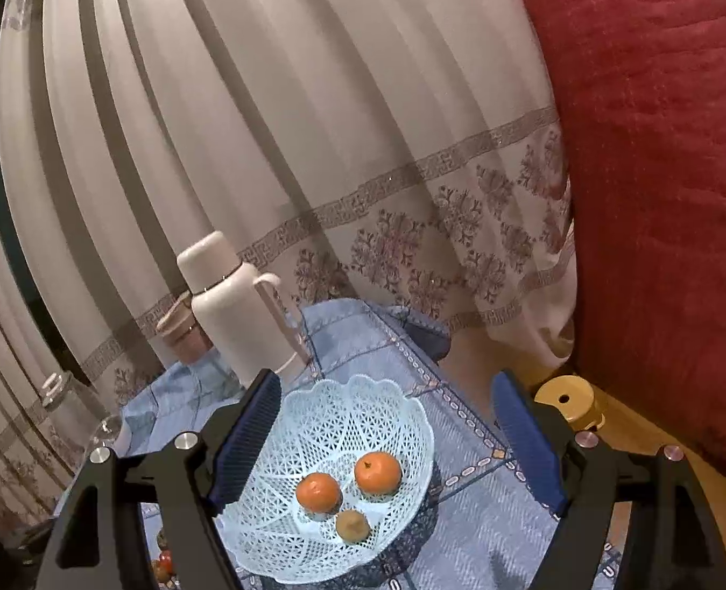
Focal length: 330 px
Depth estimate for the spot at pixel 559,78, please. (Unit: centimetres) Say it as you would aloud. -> Sixty-six centimetres.
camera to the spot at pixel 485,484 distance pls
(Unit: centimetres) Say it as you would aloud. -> Twenty-two centimetres.
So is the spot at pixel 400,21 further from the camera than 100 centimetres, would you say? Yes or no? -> No.
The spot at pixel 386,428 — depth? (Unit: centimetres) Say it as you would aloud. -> Thirty centimetres.
